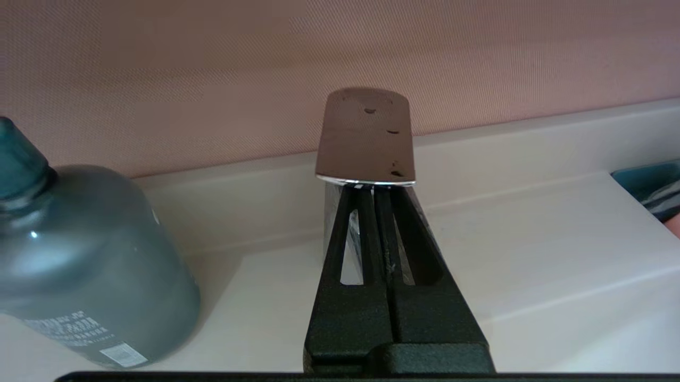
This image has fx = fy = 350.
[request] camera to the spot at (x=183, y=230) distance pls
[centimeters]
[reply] 27.2
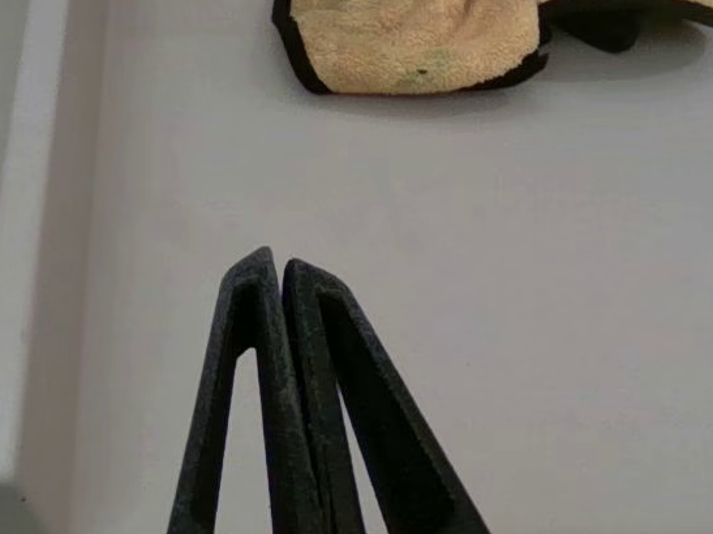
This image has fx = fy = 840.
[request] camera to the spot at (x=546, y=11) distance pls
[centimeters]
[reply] 34.0
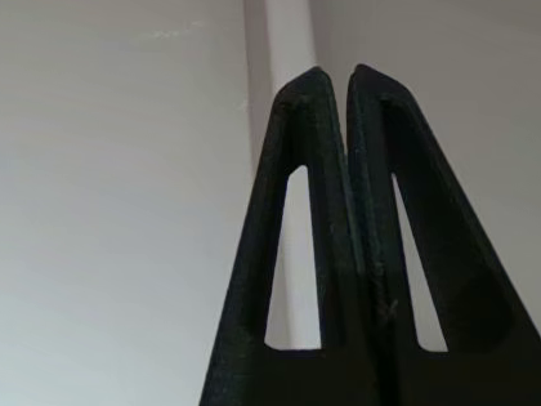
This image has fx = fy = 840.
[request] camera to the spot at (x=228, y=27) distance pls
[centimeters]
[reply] 35.5
